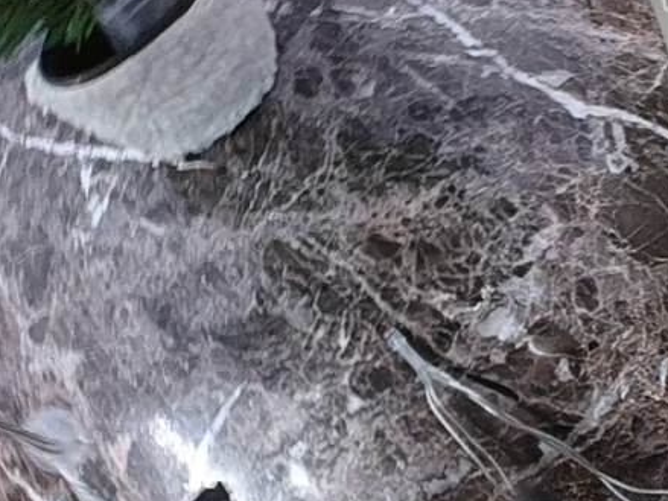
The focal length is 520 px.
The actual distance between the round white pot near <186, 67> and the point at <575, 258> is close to 0.15 meters.
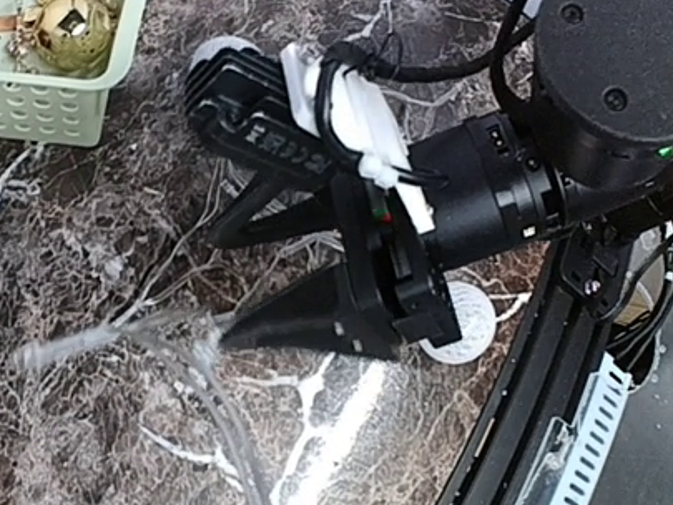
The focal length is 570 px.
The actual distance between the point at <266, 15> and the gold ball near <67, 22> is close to 0.15 meters.
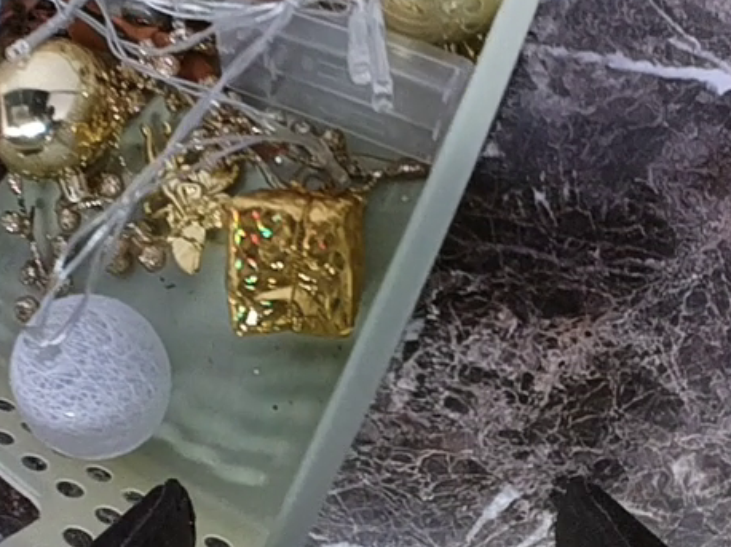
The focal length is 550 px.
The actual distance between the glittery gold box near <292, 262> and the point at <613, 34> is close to 0.13 meters.
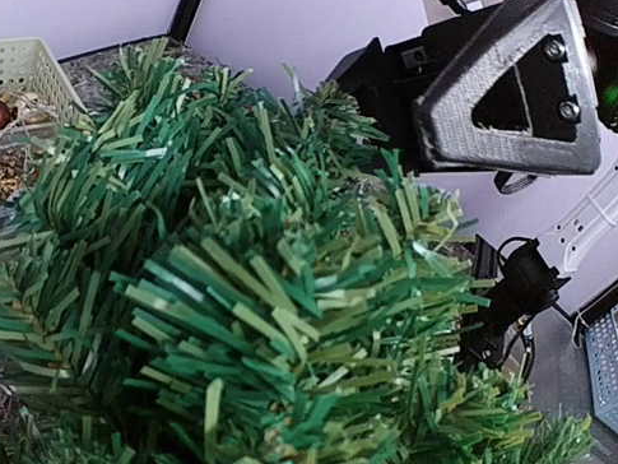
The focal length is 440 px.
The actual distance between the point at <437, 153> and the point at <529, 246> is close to 0.50 meters.
